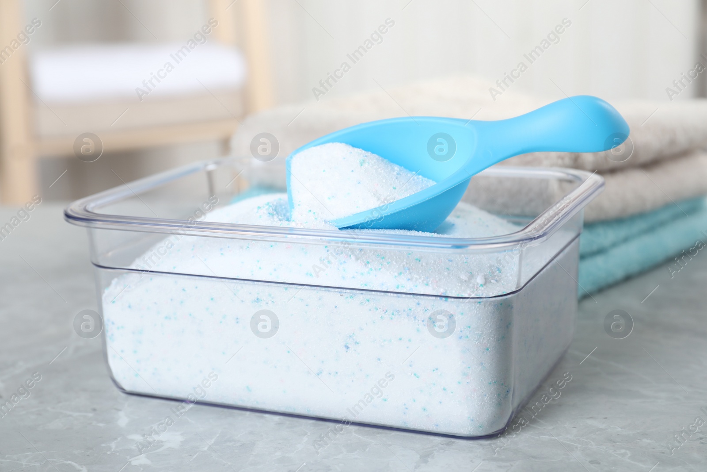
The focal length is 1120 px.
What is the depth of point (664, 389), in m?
0.601
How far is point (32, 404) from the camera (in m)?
0.606
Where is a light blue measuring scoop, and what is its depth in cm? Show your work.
Pixel: (467, 151)
Endpoints: (289, 197), (620, 114)
Size in the image = sqrt((620 - 289)**2 + (197 - 114)**2) = 341 px
Physical size ~ 17.6 cm
Distance from the camera = focal length * physical size / size in the image = 1120 * 17.6 / 341 = 57.8 cm
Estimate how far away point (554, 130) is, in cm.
55.9
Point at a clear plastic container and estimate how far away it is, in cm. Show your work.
Pixel: (328, 311)
Endpoints: (99, 290), (574, 316)
Size in the image = sqrt((574 - 99)**2 + (316 - 290)**2) = 476 px
Physical size ~ 24.0 cm
Distance from the camera = focal length * physical size / size in the image = 1120 * 24.0 / 476 = 56.5 cm
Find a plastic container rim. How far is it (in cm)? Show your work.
Pixel: (233, 229)
Endpoints: (63, 212), (602, 187)
Size in the image = sqrt((602 - 63)**2 + (212 - 187)**2) = 540 px
Physical size ~ 27.4 cm
Distance from the camera = focal length * physical size / size in the image = 1120 * 27.4 / 540 = 56.8 cm
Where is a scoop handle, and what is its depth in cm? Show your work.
Pixel: (553, 130)
Endpoints: (479, 141), (624, 120)
Size in the image = sqrt((624 - 479)**2 + (141 - 120)**2) = 147 px
Physical size ~ 7.4 cm
Distance from the camera = focal length * physical size / size in the image = 1120 * 7.4 / 147 = 56.4 cm
